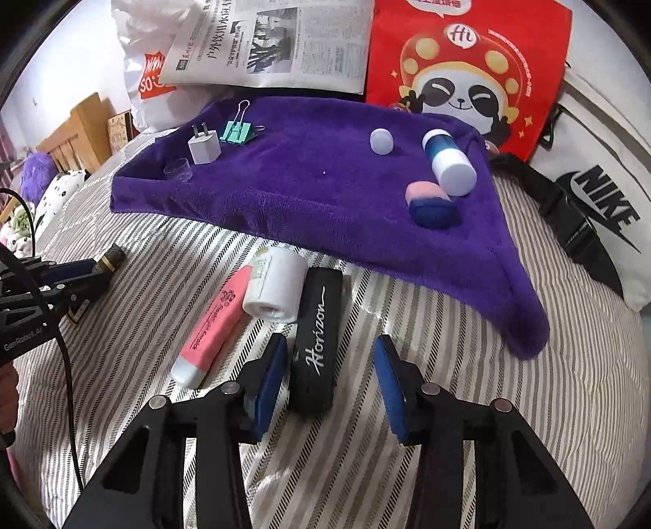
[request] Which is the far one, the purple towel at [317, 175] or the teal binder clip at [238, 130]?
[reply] the teal binder clip
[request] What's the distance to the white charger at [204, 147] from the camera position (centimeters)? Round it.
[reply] Roughly 21 centimeters from the viewpoint.
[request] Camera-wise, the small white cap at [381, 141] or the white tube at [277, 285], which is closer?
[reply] That's the white tube.
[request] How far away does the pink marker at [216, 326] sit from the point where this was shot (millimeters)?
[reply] The depth is 118 millimeters.
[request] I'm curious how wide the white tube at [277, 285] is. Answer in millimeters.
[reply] Just about 27 millimeters.
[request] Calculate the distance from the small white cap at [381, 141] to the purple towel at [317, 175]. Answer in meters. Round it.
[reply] About 0.08 meters.
